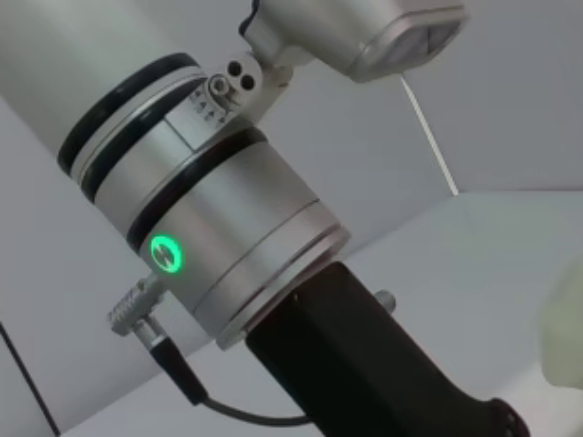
**Camera distance of point (409, 246)? Tell me briefly.**
I'd say 96.6 centimetres.

**how far apart point (409, 246) and point (48, 358)
Tell me briefly.**
It's about 31.1 centimetres.

**What's the distance from my viewpoint to point (156, 159)? Tell me briefly.**
About 36.0 centimetres from the camera.

**For this photo, is point (137, 422) or point (400, 125) closer to the camera? Tell me briefly.**
Looks like point (137, 422).

**What's the camera's distance to point (48, 358)? Tell me briefly.**
Point (48, 358) sits about 94.9 centimetres away.

**nearer the camera? point (515, 258) or point (175, 23)
Tell me briefly.**
Point (515, 258) is closest.

**how far away is point (400, 125) from point (515, 258)
Tell me briefly.**
Somewhere around 26.0 centimetres.

